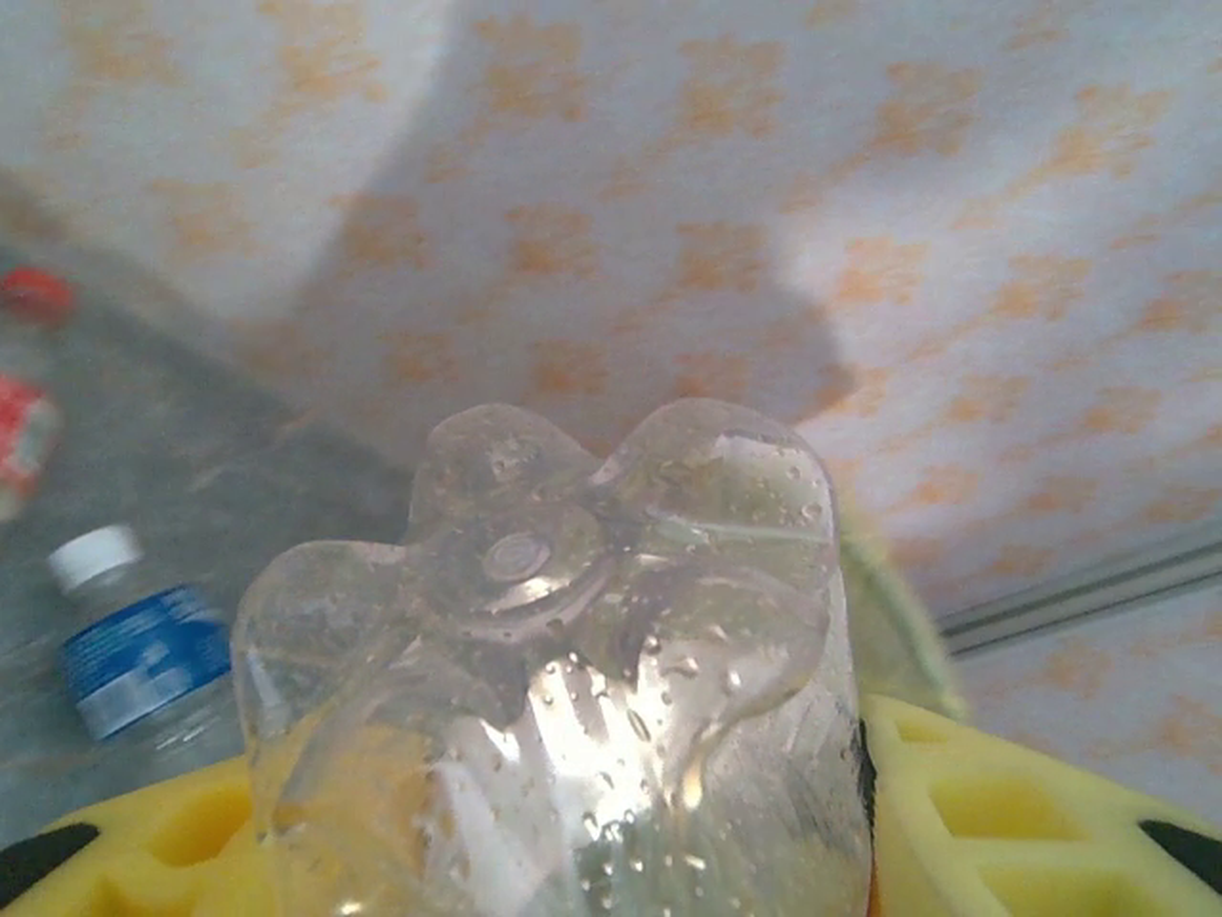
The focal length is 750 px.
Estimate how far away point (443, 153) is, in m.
0.378
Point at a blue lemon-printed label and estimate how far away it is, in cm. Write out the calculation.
Position in the image: (159, 648)
Endpoints: (120, 611), (170, 702)
Span in the image = √((170 - 120)² + (702 - 611)²) = 104 px
Physical span ≈ 4.5 cm
Distance = focal length × physical span / span in the image = 750 × 4.5 / 104 = 32.5 cm
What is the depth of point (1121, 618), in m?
0.644
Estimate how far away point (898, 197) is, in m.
0.391
